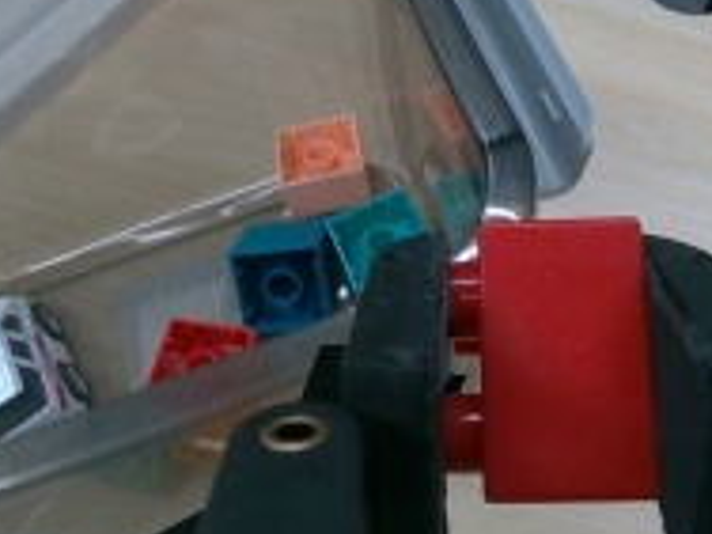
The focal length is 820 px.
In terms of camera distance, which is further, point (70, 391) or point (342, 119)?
point (342, 119)

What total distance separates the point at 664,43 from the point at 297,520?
328 mm

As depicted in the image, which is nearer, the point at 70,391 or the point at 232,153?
the point at 70,391

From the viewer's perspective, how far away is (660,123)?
1.046ft

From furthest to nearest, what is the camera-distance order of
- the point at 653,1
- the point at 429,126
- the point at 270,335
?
the point at 653,1, the point at 270,335, the point at 429,126

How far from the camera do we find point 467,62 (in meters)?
0.191

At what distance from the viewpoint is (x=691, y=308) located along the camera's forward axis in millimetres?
81

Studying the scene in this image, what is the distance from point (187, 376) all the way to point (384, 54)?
0.501 ft

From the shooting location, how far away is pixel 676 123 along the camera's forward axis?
1.041 ft

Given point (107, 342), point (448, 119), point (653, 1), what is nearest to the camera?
point (448, 119)

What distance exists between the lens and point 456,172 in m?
0.213

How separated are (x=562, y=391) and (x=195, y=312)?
24.4 cm

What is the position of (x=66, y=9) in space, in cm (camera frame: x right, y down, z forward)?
(-8.8, -7.9, 26.3)

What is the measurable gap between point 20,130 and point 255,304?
0.332ft

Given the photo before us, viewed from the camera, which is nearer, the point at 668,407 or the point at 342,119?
the point at 668,407

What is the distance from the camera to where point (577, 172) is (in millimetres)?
196

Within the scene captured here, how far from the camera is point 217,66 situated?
296mm

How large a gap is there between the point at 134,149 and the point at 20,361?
0.087 meters

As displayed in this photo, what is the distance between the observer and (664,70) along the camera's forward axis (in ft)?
1.084

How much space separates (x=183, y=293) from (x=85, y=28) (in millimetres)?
104

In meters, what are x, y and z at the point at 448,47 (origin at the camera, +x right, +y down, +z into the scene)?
(0.023, -0.053, 0.195)

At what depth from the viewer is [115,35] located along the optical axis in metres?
0.277

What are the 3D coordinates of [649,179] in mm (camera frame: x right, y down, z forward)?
(114, -34, 308)
